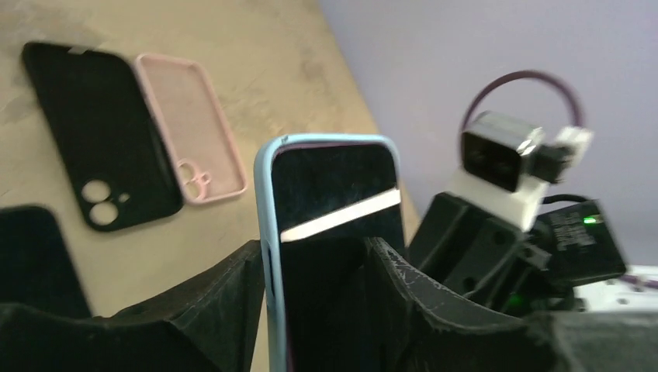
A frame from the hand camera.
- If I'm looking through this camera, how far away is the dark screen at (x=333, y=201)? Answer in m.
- Roughly 0.132 m.
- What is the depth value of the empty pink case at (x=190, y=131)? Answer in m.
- Roughly 0.329 m.
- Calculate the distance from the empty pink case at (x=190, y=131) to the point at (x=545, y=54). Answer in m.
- My estimate is 0.578 m.
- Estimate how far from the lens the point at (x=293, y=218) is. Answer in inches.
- Close to 4.8 in.
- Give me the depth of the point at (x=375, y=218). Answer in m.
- The camera is 0.146 m from the point at (x=375, y=218).
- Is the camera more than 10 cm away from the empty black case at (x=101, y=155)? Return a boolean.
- True
